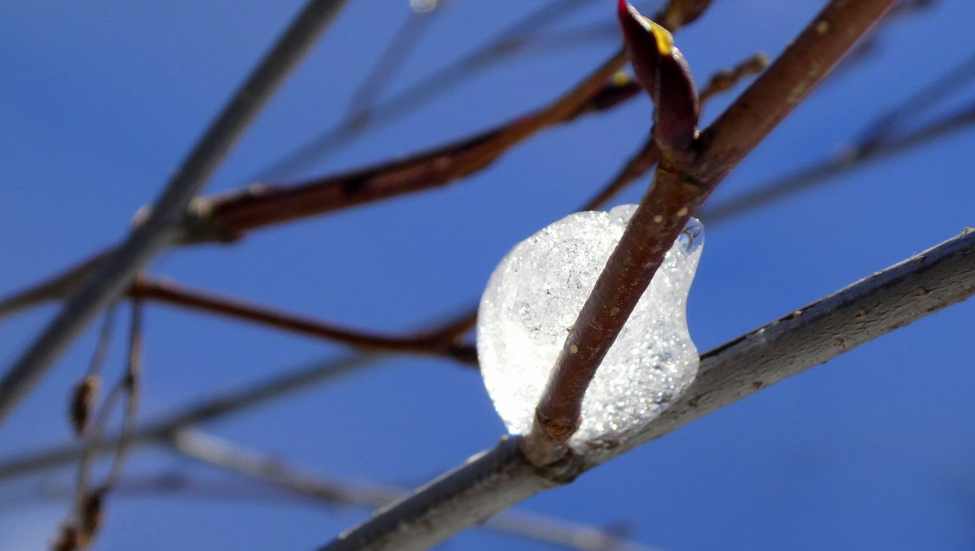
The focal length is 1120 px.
Input: So how far away from us is the dried seed pod at (83,404) in this picture? No need to be exact. Reply in plain English.
Output: The camera is 13 cm from the dried seed pod at (83,404).
Input: How broad is the ice chunk? No need to be exact. Reply in plain English.
Output: About 2 cm.
Input: depth from camera for the thin dark branch at (302,322)
No need to be exact. Reply in plain English.
Output: Around 14 cm.
